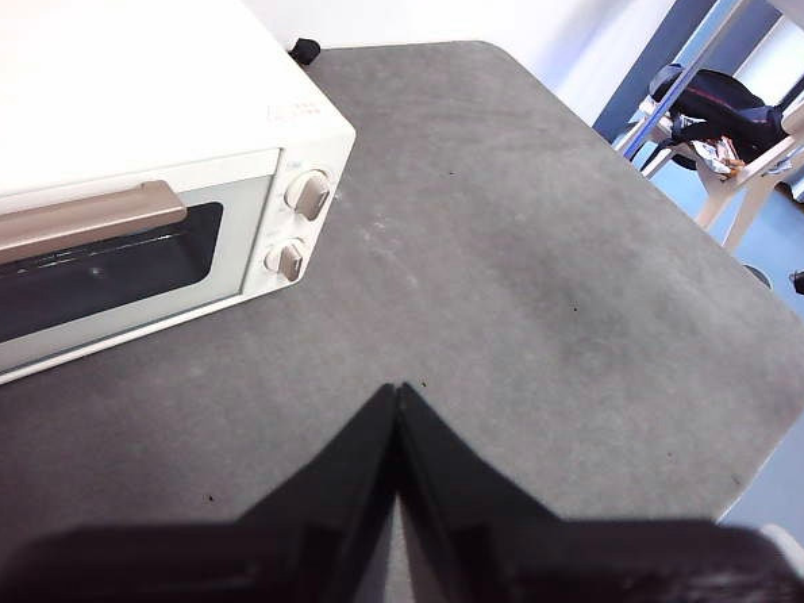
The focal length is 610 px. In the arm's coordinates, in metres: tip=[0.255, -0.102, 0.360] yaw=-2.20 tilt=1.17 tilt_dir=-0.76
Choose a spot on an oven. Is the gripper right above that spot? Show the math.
Oven: pixel (116, 157)
Spot straight below the gripper: below the picture
Offset right in the picture ~ -0.121 m
Offset up in the picture ~ 0.220 m
Picture right, in the arm's axes = (cos(yaw), sin(yaw)) = (cos(-2.20), sin(-2.20)) = (-0.589, -0.808)
Picture up, in the arm's axes = (-sin(yaw), cos(yaw)) = (0.808, -0.589)
Move = offset right * picture right + offset up * picture up = -0.121 * (-0.589, -0.808) + 0.220 * (0.808, -0.589) = (0.249, -0.032) m
Target = tip + move = (0.255, -0.102) + (0.249, -0.032) = (0.504, -0.134) m
Distance to move = sqrt(0.249**2 + (-0.032)**2) = 0.251 m
Lined up (within 0.02 m)? 0.251 >= 0.02, so no
